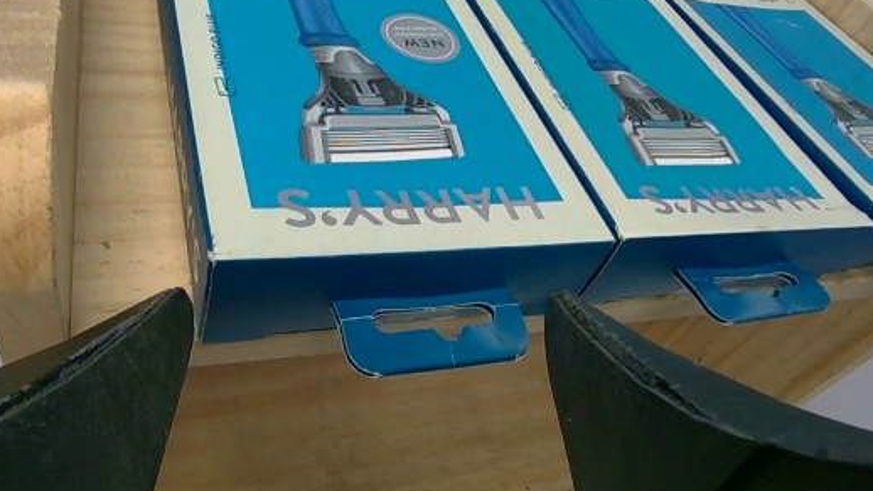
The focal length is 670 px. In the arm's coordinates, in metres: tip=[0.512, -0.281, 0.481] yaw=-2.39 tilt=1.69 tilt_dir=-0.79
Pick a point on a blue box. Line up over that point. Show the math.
Blue box: at (843, 105)
Spot straight below the gripper: (357, 335)
Offset right in the image ≈ 0.204 m
Offset up in the image ≈ 0.148 m
Image right, in the arm's axes = (cos(yaw), sin(yaw)) = (cos(-2.39), sin(-2.39)) = (-0.731, -0.683)
Image up, in the arm's axes = (-sin(yaw), cos(yaw)) = (0.683, -0.731)
Move = offset right · image right + offset up · image up = 0.204 · (-0.731, -0.683) + 0.148 · (0.683, -0.731) = (-0.048, -0.248) m
Goal = tip + move = (0.512, -0.281) + (-0.048, -0.248) = (0.464, -0.529) m
Length of the move = √((-0.048)² + (-0.248)²) = 0.253 m
Lined up before moving (within 0.02 m)? 0.253 ≥ 0.02, so no
